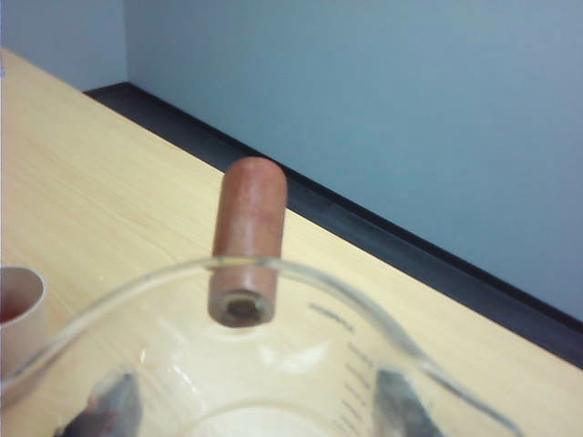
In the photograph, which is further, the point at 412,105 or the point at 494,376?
the point at 412,105

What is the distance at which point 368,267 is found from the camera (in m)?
0.617

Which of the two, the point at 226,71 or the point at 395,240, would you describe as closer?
the point at 395,240

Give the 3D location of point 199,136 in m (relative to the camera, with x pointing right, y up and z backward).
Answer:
(-0.519, 0.435, -2.222)

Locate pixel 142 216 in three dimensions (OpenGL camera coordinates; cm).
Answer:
(-22.6, 0.1, -60.8)

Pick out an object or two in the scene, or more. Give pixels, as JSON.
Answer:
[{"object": "round brownish-red stub handle", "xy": [246, 238]}]

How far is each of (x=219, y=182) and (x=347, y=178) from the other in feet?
3.836

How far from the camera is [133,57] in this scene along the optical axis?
7.847 feet

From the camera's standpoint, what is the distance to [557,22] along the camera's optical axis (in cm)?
115.2

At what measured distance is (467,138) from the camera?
143.3cm

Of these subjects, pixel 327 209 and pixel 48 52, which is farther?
pixel 48 52

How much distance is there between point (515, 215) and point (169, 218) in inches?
50.07

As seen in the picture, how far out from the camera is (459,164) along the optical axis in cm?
149.2

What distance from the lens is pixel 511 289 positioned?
5.182ft

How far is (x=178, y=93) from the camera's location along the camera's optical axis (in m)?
2.288

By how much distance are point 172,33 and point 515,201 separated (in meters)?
1.780

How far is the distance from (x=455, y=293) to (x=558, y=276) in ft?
1.156

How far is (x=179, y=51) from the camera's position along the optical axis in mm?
2145
